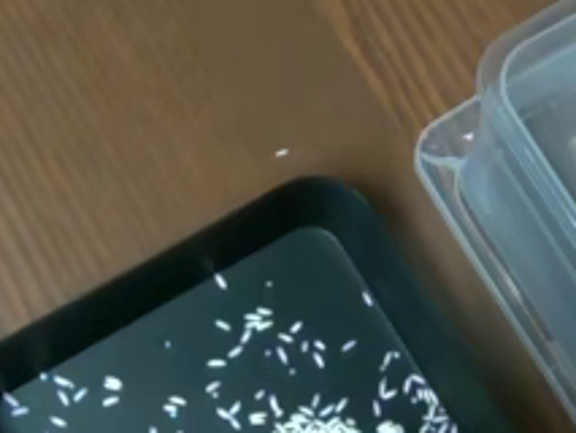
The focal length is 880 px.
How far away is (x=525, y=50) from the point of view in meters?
0.304

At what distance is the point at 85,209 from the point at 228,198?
0.197 ft

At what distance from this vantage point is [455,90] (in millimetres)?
412

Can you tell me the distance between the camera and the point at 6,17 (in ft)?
1.342

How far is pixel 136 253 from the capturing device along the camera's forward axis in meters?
0.381

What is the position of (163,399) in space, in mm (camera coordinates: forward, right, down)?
(360, -49, 74)

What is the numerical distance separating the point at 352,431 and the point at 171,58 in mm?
184

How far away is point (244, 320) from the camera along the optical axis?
37.2 cm

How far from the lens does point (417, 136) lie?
404mm

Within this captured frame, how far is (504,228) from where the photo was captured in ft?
1.245

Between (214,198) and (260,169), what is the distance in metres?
0.024

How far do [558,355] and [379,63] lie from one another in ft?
0.516

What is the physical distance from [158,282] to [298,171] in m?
0.079

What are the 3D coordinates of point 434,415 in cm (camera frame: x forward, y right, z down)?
(36.4, 6.2, 8.4)

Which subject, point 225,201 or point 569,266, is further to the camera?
point 225,201

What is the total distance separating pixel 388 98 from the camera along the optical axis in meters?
0.409

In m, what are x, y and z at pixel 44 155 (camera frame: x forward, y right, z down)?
(0.392, -0.102, -0.025)

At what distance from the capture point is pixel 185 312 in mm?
371

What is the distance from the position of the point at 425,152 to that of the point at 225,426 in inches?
5.89

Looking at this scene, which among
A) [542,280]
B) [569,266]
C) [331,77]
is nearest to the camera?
[569,266]

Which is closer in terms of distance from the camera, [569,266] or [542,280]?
[569,266]

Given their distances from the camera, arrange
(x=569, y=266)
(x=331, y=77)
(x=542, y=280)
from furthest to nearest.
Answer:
1. (x=331, y=77)
2. (x=542, y=280)
3. (x=569, y=266)
